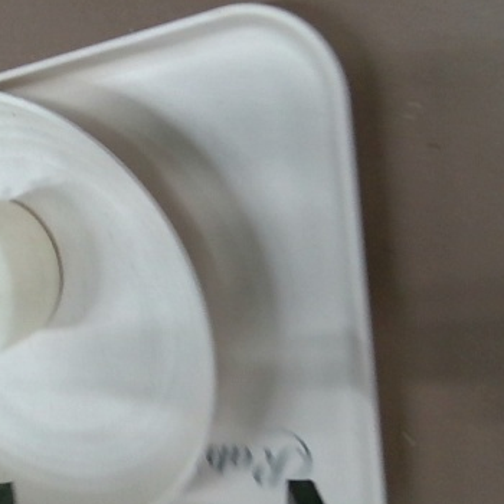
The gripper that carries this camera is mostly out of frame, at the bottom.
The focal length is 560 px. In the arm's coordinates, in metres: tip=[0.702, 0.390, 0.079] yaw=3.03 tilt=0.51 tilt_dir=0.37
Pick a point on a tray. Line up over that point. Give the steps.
Tray: pixel (221, 102)
Where the gripper would land: (243, 383)
Gap right in the image ≈ -0.011 m
Gap up in the image ≈ 0.108 m
Image right, in the arm's axes = (cos(yaw), sin(yaw)) = (cos(3.03), sin(3.03)) = (-0.994, 0.111)
Image up, in the arm's axes = (-sin(yaw), cos(yaw)) = (-0.111, -0.994)
Move = gap right · image right + gap up · image up = -0.011 · (-0.994, 0.111) + 0.108 · (-0.111, -0.994) = (-0.001, -0.109) m
New position = tip + move = (0.702, 0.390) + (-0.001, -0.109) = (0.701, 0.281) m
Length of the move = √((-0.001)² + (-0.109)²) = 0.109 m
Already lined up (within 0.02 m)? 0.109 ≥ 0.02, so no
